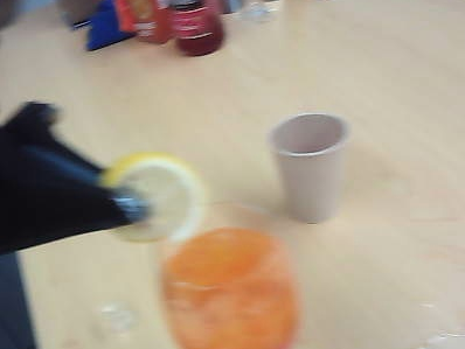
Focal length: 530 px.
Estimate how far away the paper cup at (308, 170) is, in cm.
53.0
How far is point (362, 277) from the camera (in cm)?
49.0
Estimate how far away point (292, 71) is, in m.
0.80
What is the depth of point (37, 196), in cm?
26.2
